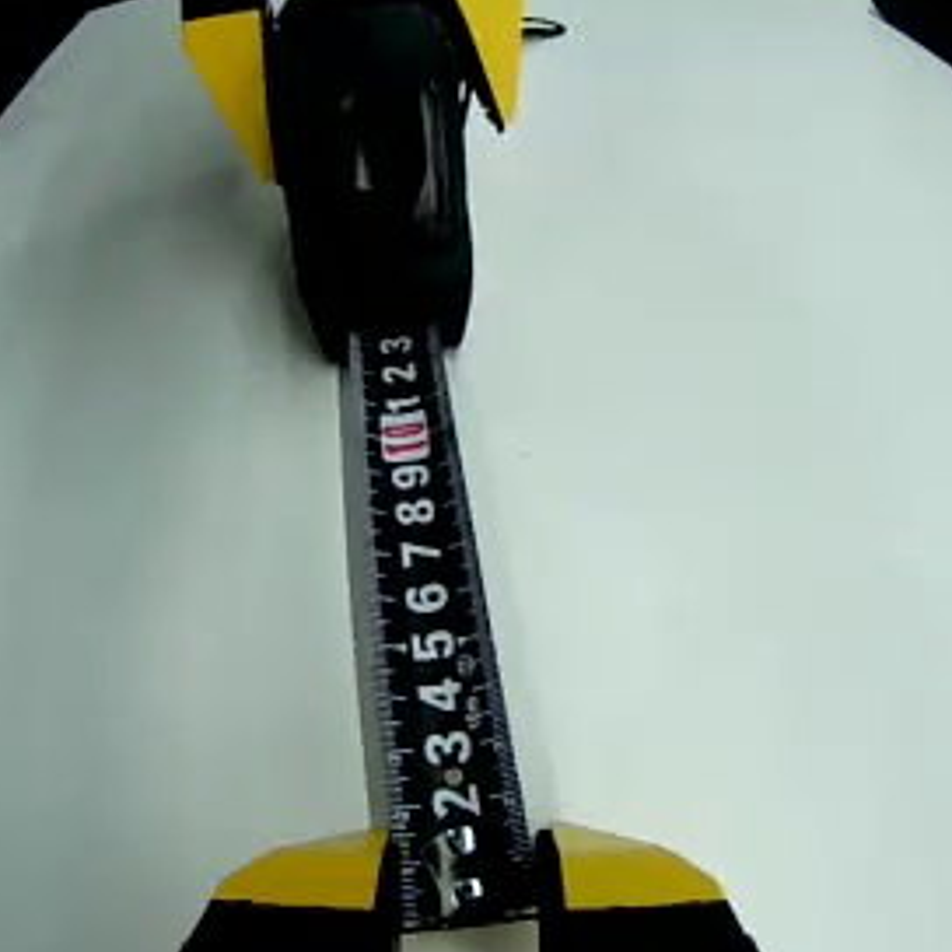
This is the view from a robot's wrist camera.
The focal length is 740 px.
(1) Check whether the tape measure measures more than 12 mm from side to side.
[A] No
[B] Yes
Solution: B
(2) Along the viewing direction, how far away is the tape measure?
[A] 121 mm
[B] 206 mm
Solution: A
